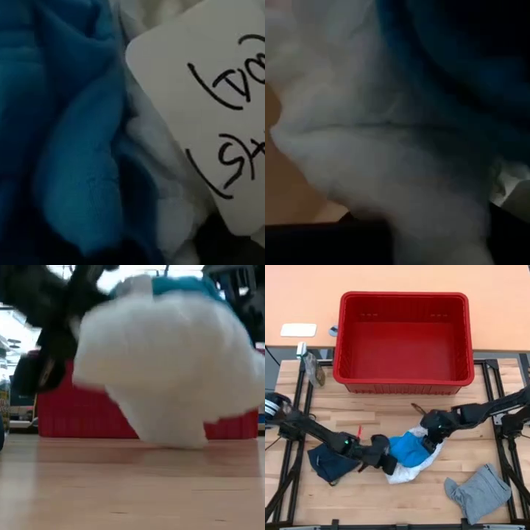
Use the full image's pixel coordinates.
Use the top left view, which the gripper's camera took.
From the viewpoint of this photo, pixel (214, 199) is 3.7 inches away.
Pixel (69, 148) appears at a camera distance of 3.3 inches.
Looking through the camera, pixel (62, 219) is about 3.0 inches away.
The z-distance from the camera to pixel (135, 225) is 3.2 inches.
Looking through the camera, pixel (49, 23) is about 3.8 inches away.
